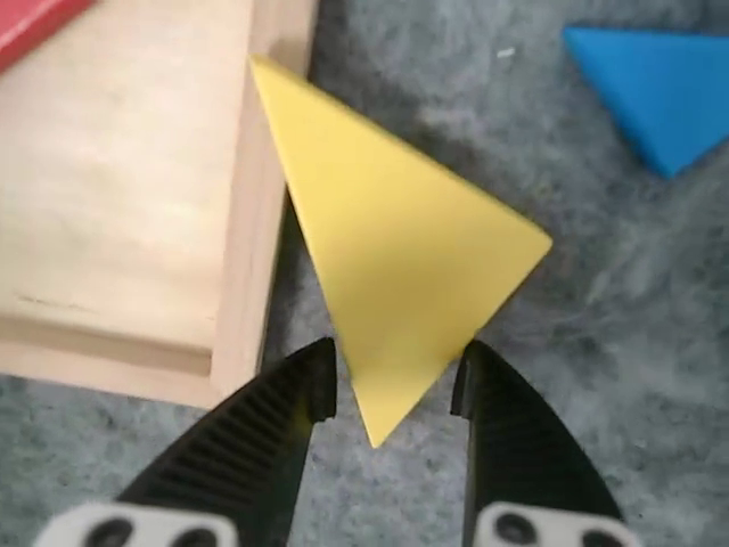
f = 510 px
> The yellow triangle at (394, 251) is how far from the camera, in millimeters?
102 millimeters
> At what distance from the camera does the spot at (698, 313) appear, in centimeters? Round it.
12 centimeters
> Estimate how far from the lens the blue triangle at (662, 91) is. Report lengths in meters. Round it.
0.09 meters
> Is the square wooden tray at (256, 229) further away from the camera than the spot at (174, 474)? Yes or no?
Yes
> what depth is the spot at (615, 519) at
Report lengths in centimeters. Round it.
8 centimeters
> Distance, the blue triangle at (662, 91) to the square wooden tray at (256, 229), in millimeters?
82 millimeters
